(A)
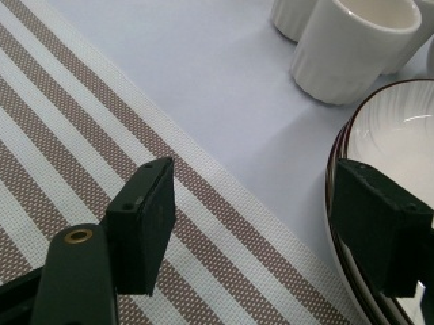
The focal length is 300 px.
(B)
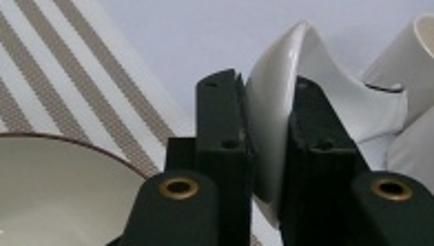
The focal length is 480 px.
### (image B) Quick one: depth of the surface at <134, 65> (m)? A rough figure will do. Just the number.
0.30

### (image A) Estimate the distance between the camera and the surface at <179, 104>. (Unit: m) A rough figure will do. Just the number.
0.20

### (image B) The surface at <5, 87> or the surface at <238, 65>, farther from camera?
surface at <238, 65>

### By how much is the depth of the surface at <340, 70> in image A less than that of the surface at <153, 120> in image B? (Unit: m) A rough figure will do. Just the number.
0.09

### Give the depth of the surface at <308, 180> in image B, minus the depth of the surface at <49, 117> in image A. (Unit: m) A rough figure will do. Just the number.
-0.10

